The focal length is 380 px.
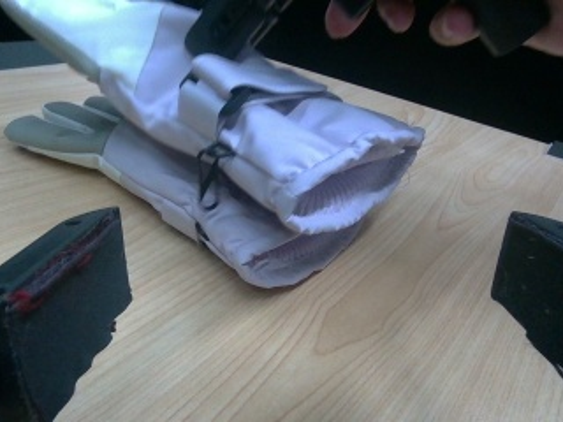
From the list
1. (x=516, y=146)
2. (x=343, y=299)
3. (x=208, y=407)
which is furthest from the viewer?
(x=516, y=146)

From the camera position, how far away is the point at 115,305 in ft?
0.272

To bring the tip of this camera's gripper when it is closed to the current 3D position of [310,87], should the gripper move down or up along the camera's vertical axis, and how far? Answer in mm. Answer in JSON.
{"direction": "up", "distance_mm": 67}

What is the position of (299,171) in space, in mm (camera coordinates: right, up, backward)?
(7, 15, -146)

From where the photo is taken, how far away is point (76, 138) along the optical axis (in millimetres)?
241

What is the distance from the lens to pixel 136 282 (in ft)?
0.576

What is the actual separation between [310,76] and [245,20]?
37.8cm

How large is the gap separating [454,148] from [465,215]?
0.120 m

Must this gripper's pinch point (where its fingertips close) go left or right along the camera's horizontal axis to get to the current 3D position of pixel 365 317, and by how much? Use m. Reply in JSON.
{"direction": "right", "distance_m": 0.030}

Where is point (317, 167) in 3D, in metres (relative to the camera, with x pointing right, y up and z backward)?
(0.014, 0.016, -0.146)

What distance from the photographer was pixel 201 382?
0.452ft

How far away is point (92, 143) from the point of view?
23.4 centimetres

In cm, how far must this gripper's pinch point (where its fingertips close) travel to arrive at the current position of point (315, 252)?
8.2

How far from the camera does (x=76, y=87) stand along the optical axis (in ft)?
1.305

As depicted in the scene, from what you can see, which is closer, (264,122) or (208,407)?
(208,407)

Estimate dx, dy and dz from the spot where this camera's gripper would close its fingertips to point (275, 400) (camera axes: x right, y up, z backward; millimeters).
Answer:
(-10, -60, -22)

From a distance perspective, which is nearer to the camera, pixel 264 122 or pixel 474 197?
pixel 264 122

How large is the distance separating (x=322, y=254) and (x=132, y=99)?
0.121 m

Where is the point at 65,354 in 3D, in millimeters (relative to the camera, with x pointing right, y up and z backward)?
(-38, -26, -67)

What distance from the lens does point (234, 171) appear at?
15.9cm

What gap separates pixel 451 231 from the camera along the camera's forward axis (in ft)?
0.787

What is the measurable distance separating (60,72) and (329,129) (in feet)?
1.320

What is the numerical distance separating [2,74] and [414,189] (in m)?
0.445

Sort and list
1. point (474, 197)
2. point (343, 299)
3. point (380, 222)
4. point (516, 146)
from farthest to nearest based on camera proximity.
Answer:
1. point (516, 146)
2. point (474, 197)
3. point (380, 222)
4. point (343, 299)

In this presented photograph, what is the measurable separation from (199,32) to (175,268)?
0.371 feet

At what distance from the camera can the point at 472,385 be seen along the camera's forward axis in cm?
14.9
